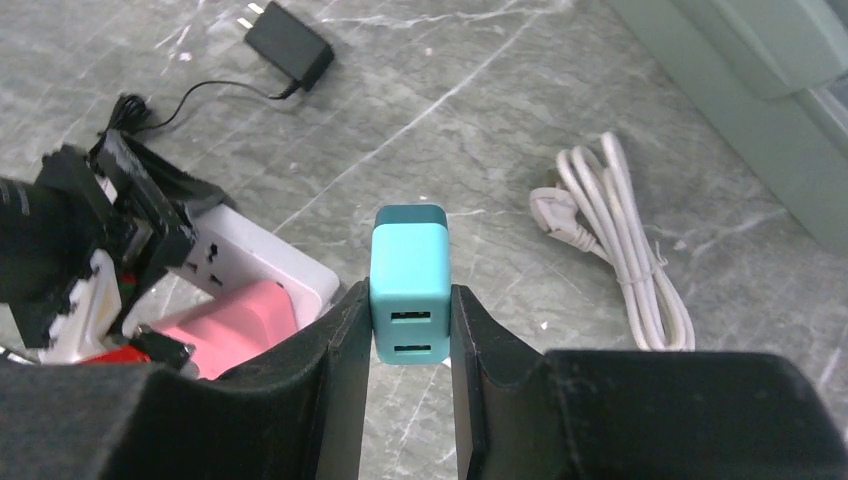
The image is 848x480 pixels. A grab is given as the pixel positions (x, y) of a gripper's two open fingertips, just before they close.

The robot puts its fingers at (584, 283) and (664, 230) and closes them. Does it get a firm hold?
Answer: Yes

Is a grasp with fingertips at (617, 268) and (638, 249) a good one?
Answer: No

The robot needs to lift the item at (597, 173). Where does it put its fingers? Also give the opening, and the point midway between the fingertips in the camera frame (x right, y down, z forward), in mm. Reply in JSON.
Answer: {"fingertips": [[586, 271], [630, 161]], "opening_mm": 88, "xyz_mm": [131, -16, 321]}

